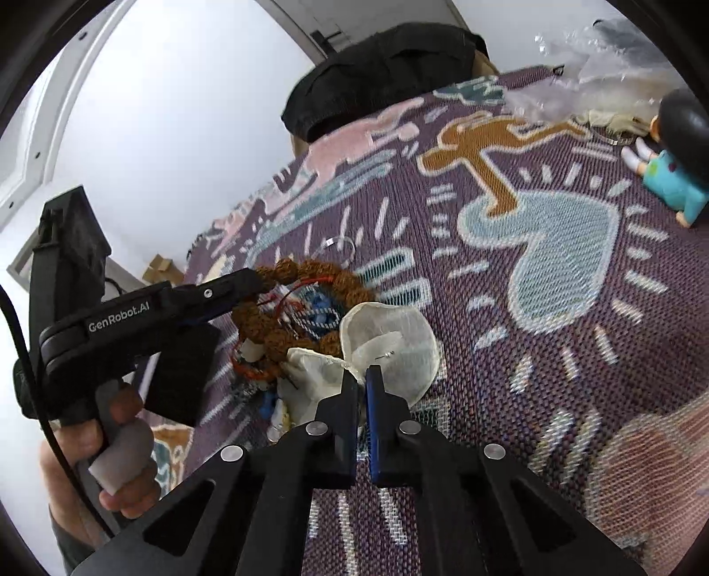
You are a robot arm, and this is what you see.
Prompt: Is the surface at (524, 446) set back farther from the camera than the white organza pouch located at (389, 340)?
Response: no

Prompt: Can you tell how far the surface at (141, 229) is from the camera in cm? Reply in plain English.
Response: Judging by eye, the surface at (141, 229) is 176.9 cm from the camera.

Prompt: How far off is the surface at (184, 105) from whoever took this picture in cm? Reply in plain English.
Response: The range from the camera to the surface at (184, 105) is 109.1 cm.

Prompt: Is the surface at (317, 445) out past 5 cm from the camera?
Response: yes

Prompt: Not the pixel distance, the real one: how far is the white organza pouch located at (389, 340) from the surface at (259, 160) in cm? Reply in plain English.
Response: The white organza pouch located at (389, 340) and the surface at (259, 160) are 177.7 cm apart.

